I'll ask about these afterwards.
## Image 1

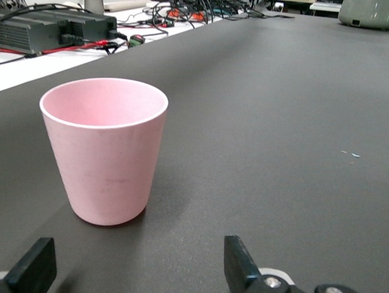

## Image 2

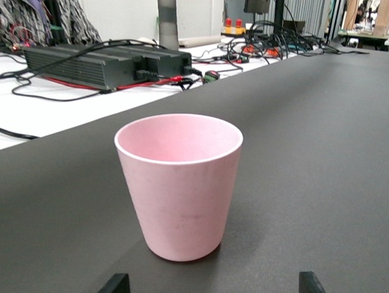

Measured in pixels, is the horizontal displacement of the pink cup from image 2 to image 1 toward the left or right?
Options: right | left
left
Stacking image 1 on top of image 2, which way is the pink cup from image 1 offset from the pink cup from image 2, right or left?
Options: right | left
left
